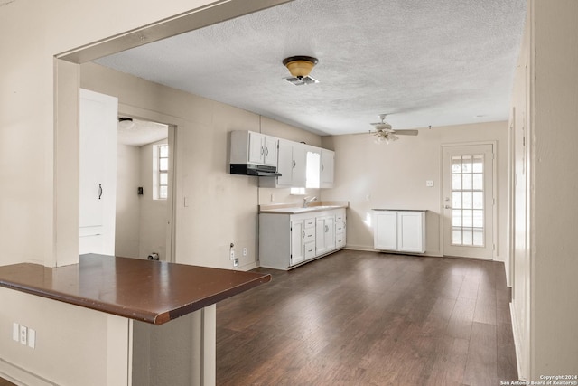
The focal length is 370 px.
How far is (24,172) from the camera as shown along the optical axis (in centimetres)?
241

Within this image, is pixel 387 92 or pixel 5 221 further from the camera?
pixel 387 92

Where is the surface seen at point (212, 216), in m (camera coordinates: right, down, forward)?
(-1.03, 0.32, 5.07)

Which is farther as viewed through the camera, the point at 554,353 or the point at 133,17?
the point at 133,17

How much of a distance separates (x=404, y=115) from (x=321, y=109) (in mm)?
1379

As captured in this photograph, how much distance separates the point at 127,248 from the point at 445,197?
5806mm

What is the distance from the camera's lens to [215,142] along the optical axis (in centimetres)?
512

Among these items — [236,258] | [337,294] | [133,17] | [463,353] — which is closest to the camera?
[133,17]

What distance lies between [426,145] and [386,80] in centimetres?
345

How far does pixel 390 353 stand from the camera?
2.81 metres

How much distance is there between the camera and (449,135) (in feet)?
22.9

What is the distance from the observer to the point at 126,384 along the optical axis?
162cm

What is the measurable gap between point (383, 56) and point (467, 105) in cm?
251

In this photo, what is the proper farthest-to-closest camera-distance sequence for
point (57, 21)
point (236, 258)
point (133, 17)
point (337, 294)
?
point (236, 258) → point (337, 294) → point (57, 21) → point (133, 17)

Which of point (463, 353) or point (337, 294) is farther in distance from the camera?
point (337, 294)

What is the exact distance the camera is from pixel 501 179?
21.5 ft

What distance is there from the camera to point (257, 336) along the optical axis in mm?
3123

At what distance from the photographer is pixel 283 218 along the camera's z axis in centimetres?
583

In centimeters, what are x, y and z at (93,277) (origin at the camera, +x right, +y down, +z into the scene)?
(-105, 46, 202)

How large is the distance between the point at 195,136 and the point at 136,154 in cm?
248

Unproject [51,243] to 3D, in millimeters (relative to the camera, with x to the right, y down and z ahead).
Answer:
(-1418, 302, 2242)

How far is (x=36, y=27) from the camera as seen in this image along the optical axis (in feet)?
7.77

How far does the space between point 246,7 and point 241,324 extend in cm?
266
